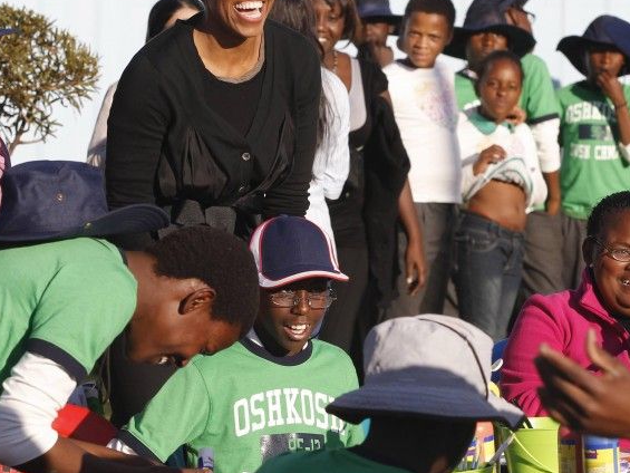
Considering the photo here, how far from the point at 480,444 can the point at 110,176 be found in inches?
67.7

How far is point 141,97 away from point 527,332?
1379 mm

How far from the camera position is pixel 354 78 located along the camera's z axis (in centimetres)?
711

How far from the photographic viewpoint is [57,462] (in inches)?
140

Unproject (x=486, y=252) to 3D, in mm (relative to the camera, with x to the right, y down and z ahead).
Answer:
(877, 83, 8785)

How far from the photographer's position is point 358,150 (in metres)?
7.30

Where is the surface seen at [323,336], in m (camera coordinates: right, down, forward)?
(0.03, 0.39, 6.69)

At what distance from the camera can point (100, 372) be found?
545cm

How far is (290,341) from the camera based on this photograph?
4.96 m

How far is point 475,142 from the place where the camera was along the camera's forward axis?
29.8 feet

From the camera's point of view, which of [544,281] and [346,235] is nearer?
[346,235]

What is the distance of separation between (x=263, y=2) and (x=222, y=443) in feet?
4.74

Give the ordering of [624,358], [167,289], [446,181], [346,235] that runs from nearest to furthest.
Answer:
[167,289]
[624,358]
[346,235]
[446,181]

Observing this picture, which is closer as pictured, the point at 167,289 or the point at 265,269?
the point at 167,289

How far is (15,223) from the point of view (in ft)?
12.3

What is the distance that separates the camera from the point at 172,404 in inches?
180

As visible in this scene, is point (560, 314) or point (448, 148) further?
point (448, 148)

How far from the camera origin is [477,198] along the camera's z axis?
8.86 meters

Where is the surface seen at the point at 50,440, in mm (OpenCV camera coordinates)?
(-536, 413, 3512)

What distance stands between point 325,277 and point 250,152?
17.7 inches

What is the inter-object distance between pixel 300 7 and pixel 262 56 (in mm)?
840

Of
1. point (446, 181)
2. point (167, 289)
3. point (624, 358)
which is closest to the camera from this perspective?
point (167, 289)

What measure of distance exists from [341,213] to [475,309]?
1847mm
